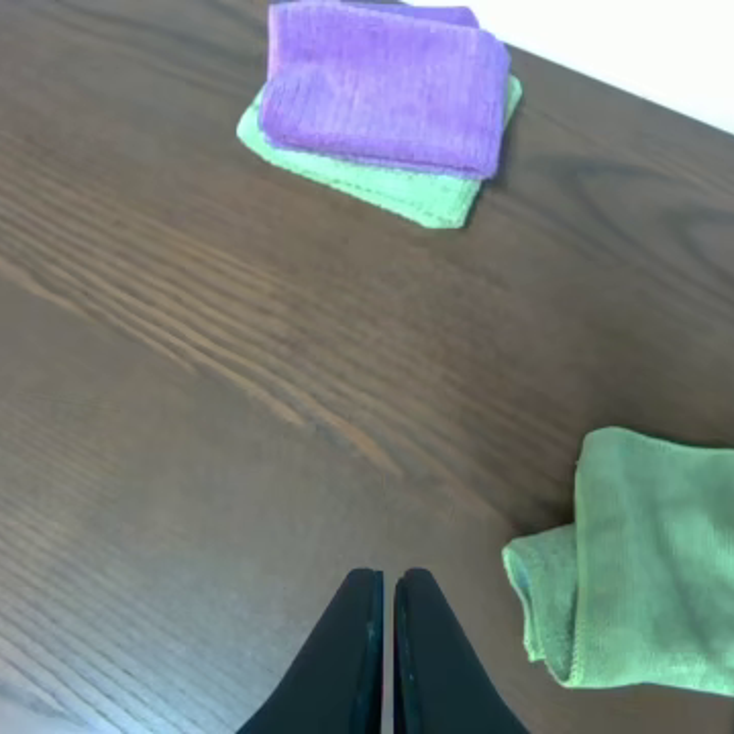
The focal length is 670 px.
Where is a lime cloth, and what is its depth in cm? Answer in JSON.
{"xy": [429, 196], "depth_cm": 43.7}
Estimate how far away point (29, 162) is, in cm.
45.0
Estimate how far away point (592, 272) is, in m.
0.440
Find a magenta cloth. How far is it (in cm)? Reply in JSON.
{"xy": [388, 80], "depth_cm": 42.1}
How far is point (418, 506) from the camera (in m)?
0.371
